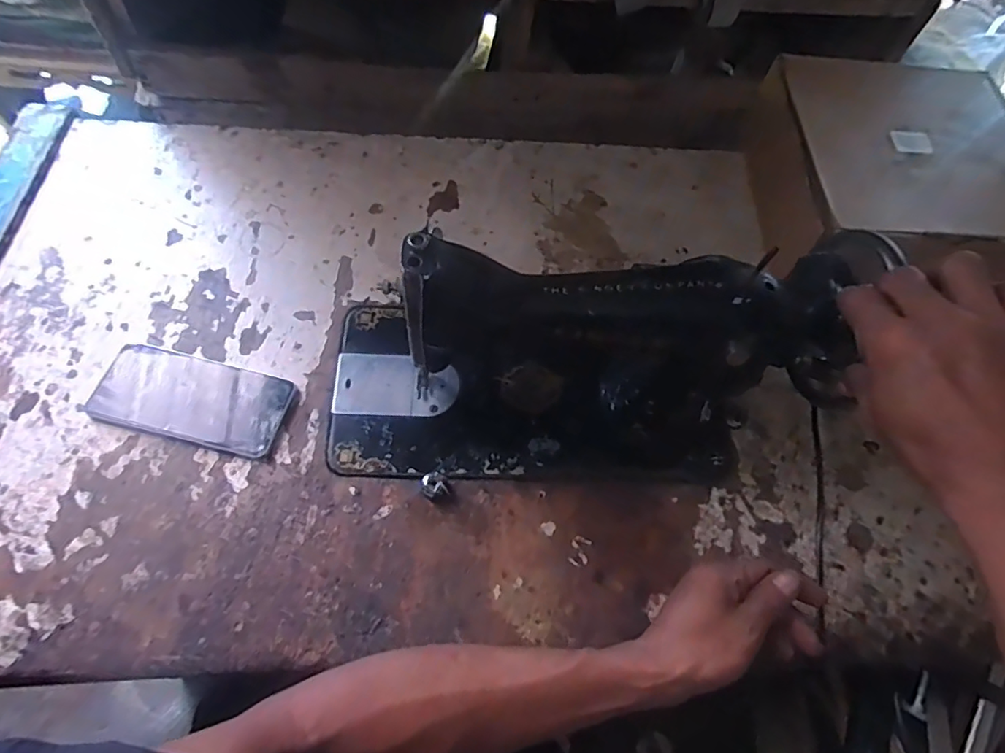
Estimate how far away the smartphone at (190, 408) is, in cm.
49.7
